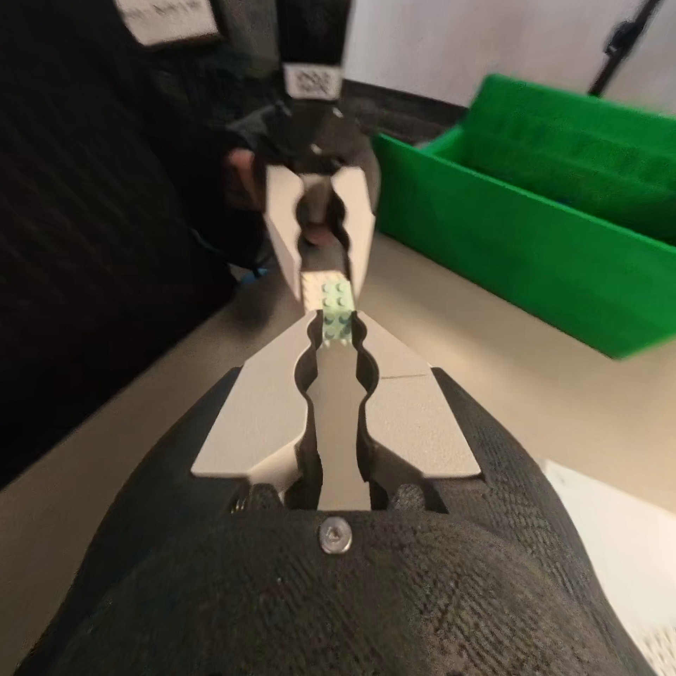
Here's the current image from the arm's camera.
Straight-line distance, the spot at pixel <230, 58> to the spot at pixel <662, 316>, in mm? Approx. 3166 mm
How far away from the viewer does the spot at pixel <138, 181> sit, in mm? Approx. 218 mm
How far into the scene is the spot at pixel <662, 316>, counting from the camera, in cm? Approx. 19.5 cm
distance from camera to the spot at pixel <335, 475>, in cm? Approx. 19.8 cm
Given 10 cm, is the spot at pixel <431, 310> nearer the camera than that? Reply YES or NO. NO
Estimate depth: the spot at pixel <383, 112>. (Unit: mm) Approx. 2266 mm
